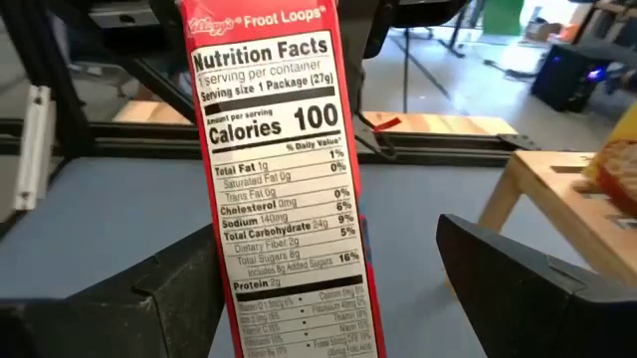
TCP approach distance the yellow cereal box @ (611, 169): 93 mm
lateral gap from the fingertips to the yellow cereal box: right: 175 mm
